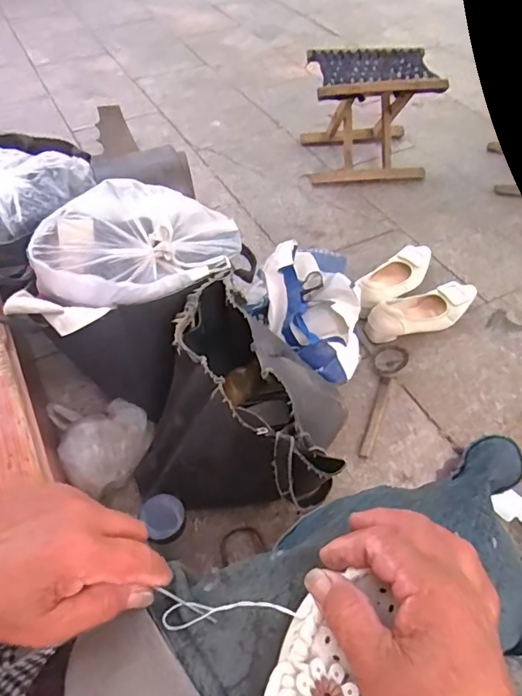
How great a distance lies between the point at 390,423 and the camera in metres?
0.817

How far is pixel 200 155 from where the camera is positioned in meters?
1.301

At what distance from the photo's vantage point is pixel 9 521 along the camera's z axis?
26.9 centimetres

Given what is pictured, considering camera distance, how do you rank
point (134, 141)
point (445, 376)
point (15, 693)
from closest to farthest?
point (15, 693), point (445, 376), point (134, 141)

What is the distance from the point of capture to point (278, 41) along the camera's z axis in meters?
1.596

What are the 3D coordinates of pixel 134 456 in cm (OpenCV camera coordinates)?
(-18.7, 16.1, 73.5)

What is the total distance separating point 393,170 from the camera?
121.3cm

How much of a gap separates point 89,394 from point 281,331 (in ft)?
1.133

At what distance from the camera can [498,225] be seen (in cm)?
113.2

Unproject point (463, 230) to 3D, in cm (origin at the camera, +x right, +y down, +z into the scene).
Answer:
(46.1, -26.6, 112.8)

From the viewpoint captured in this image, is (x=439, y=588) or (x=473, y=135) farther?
(x=473, y=135)

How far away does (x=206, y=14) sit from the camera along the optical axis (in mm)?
1744

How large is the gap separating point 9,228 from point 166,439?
0.386 m

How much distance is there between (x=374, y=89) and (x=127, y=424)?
2.861 ft

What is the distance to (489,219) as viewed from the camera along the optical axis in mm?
1146

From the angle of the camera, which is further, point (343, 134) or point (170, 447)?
point (343, 134)

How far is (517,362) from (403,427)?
26.1 cm

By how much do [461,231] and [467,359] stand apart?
37.3cm

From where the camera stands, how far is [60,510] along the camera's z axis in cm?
27.1

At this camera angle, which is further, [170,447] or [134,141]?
[134,141]

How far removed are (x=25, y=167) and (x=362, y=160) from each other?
0.847m

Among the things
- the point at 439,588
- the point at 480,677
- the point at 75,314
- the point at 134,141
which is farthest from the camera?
the point at 134,141

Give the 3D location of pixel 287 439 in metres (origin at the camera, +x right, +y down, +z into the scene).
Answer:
(0.030, 0.105, 0.567)
